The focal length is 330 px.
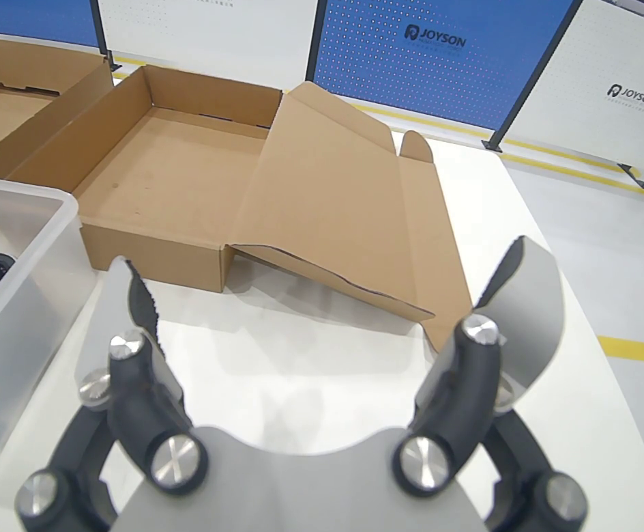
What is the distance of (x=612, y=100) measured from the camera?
2138mm

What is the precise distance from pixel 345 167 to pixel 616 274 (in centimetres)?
204.1

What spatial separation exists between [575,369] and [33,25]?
11.310 ft

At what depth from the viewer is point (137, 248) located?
0.272m

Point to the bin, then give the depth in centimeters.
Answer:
(3, 304), 17.2 centimeters

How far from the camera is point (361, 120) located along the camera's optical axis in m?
0.508

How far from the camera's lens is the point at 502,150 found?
2408 millimetres

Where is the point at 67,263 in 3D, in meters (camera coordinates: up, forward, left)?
(0.001, 0.231, 0.191)

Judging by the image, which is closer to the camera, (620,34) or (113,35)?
(620,34)

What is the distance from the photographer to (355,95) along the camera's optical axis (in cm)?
232.7

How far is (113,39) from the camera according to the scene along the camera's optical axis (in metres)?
2.097

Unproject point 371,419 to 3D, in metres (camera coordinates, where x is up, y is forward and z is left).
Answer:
(-0.124, 0.273, -0.040)

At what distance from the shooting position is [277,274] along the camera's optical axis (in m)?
0.342

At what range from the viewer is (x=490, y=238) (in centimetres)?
44.7

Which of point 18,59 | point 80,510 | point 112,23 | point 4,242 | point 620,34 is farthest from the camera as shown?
point 112,23

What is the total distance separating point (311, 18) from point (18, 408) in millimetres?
2431

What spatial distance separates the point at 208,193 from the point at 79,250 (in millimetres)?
173
